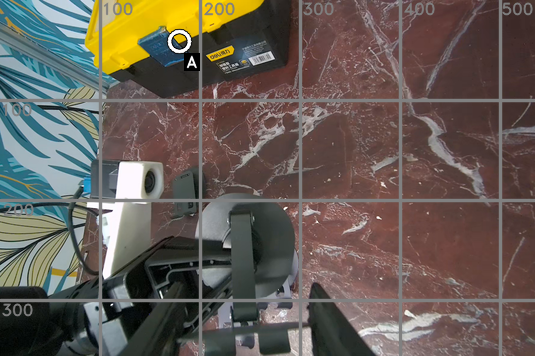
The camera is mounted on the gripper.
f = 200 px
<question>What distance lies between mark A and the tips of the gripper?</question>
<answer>13.3 in</answer>
